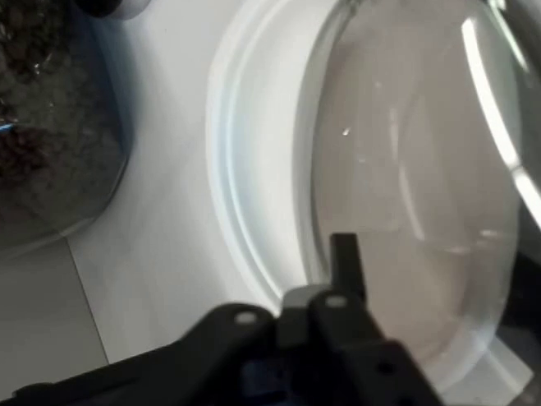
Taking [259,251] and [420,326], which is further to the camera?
[259,251]

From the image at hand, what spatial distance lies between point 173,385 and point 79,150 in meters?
0.258

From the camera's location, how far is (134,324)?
1.330 feet

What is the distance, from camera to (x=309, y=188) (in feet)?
0.725

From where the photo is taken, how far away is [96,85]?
347mm

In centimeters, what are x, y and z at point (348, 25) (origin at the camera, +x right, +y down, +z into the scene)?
(2.5, -5.6, 19.0)

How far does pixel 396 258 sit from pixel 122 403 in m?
0.115

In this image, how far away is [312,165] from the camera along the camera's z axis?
218mm

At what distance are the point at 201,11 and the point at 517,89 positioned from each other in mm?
171

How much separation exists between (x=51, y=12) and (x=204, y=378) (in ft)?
0.975

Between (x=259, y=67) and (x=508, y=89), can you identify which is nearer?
(x=508, y=89)

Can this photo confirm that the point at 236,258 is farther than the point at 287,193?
Yes

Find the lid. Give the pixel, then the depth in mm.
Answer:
(412, 147), 181 mm

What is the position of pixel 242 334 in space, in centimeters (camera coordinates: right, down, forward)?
(-0.5, 2.5, 11.3)

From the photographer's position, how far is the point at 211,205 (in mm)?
299

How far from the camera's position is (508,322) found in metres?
0.156

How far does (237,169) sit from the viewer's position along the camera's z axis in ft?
0.883

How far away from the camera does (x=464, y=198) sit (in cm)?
16.8

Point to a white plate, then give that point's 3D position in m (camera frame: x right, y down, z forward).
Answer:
(249, 131), at (-0.009, -0.031, 0.261)
